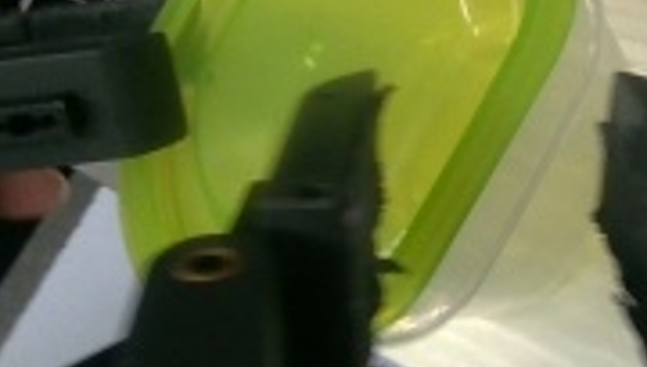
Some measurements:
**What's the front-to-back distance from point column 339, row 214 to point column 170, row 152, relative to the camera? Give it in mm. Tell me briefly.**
Just about 97 millimeters.

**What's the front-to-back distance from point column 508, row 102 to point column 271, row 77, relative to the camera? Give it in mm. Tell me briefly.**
Just about 49 millimeters.

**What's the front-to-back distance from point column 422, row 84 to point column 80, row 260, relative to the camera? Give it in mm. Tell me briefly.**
Just about 435 millimeters.

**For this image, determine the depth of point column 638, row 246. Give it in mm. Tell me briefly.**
Depth: 87 millimeters.

